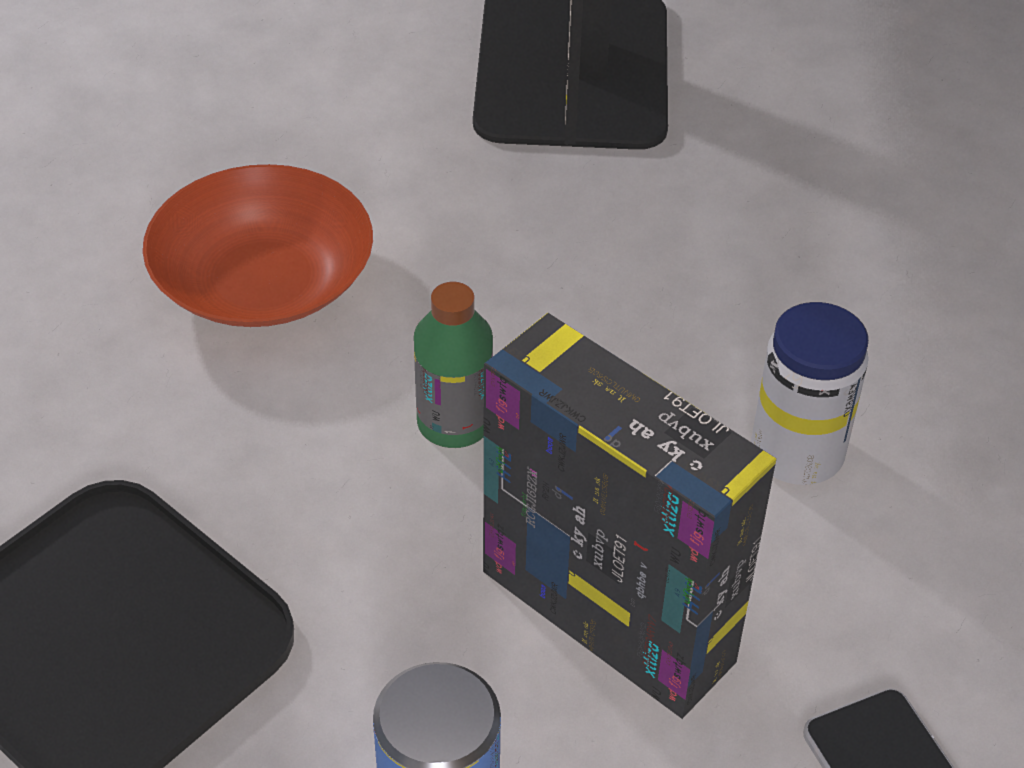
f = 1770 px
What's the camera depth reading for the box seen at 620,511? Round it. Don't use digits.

one hundred five centimetres

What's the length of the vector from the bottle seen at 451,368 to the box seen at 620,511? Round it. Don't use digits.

twenty-three centimetres

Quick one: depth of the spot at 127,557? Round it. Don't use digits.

one hundred twenty-two centimetres

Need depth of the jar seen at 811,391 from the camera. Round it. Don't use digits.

one hundred twenty centimetres

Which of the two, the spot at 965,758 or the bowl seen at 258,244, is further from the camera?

the bowl seen at 258,244

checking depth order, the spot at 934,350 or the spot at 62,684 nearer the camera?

the spot at 62,684

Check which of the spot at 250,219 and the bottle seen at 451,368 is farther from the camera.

the spot at 250,219

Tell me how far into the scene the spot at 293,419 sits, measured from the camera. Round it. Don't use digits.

one hundred thirty-two centimetres

